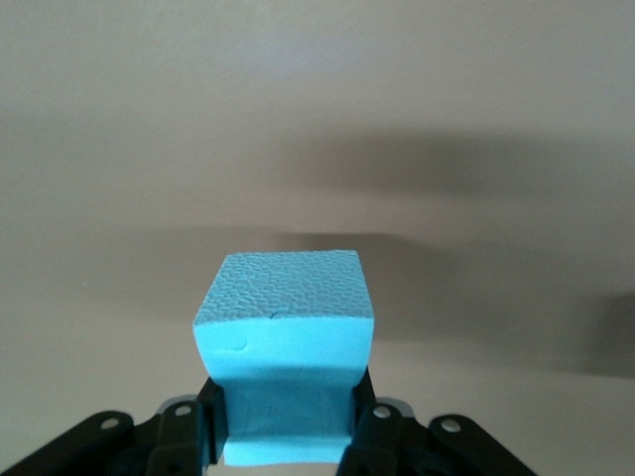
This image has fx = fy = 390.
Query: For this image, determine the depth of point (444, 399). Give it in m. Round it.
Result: Approximately 0.28 m.
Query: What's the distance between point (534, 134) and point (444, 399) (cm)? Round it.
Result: Approximately 19 cm.
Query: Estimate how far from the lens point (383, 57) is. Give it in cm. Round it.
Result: Roughly 19 cm.
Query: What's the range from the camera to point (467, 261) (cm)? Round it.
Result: It's about 23 cm away.
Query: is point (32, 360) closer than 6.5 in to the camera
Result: No
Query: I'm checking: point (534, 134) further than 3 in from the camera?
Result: Yes
